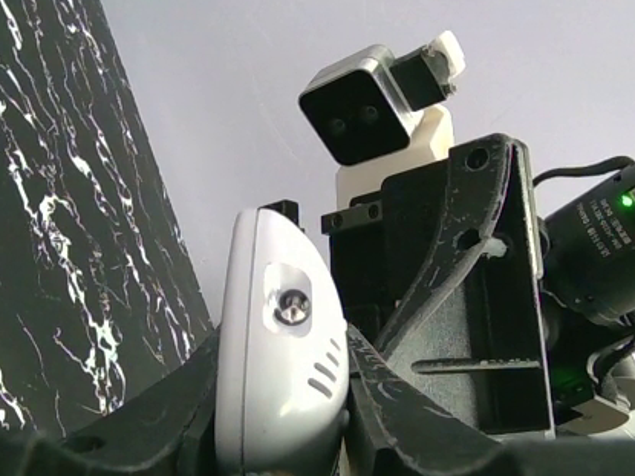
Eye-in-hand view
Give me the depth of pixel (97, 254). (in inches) 19.8
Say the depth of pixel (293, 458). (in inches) 3.2
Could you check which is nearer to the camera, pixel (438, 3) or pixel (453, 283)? pixel (453, 283)
